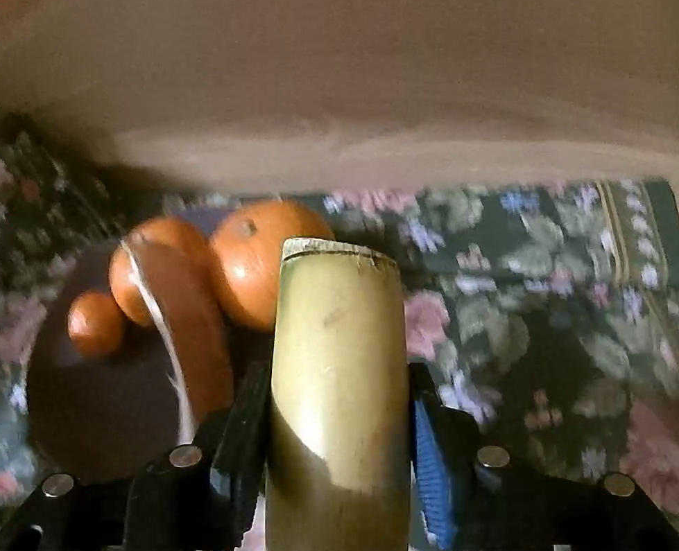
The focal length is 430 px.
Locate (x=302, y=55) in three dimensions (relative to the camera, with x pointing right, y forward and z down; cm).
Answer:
(-2.4, 25.0, -14.3)

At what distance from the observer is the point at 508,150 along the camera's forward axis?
0.28m

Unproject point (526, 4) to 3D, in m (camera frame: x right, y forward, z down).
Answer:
(0.112, 0.200, -0.162)

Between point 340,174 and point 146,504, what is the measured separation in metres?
0.28

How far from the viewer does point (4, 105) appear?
28.7 cm

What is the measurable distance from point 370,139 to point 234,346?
171 mm

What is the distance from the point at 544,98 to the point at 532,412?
7.82 inches

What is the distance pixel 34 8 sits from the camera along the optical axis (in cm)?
21.9

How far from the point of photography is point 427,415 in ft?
0.30

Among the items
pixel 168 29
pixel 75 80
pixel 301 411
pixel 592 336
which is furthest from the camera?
pixel 75 80

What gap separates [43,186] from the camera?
0.939ft

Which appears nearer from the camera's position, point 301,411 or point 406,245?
point 301,411

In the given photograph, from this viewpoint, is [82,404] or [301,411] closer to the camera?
[301,411]

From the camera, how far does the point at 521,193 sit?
266mm

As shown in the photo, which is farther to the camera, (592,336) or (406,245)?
(406,245)

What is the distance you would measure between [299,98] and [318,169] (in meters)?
0.06

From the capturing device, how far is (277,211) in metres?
0.20

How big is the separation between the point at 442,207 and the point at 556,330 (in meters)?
0.11

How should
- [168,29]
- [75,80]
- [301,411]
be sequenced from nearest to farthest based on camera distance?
[301,411] < [168,29] < [75,80]

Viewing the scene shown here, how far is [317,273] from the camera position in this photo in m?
0.11

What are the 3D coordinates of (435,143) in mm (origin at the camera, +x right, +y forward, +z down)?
(68, 287, -93)

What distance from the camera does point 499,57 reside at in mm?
230

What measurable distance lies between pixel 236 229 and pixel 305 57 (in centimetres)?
13.1
